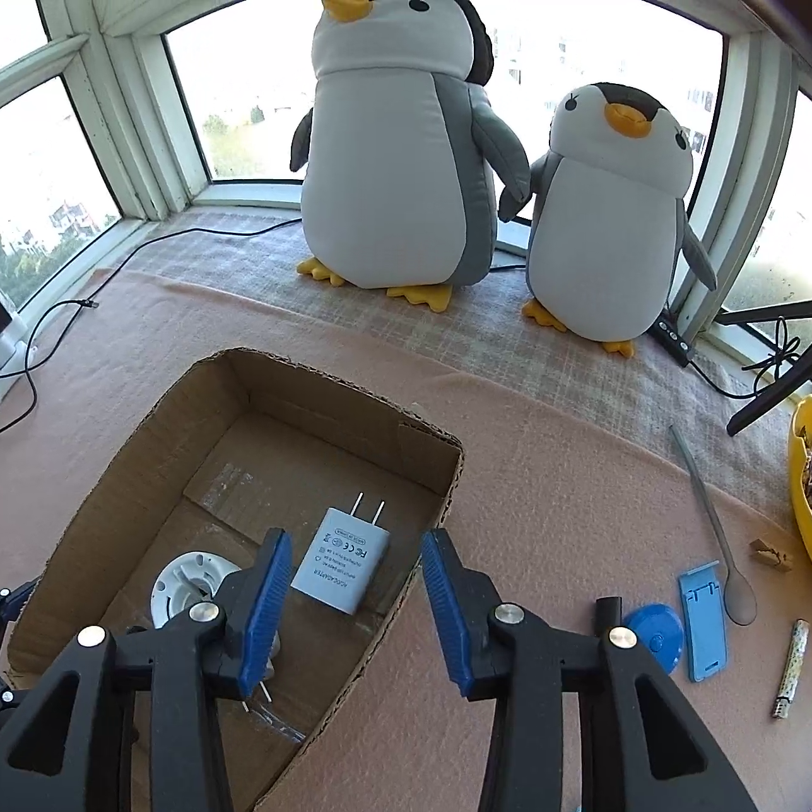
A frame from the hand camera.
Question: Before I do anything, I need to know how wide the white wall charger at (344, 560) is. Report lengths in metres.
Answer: Just about 0.04 metres.

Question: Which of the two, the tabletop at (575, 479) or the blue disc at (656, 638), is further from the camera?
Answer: The tabletop is further away.

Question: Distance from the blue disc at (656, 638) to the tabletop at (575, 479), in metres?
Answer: approx 0.12 metres

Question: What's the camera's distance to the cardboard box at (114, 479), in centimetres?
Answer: 20 centimetres from the camera.

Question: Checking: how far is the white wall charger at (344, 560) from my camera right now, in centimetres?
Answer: About 19 centimetres.

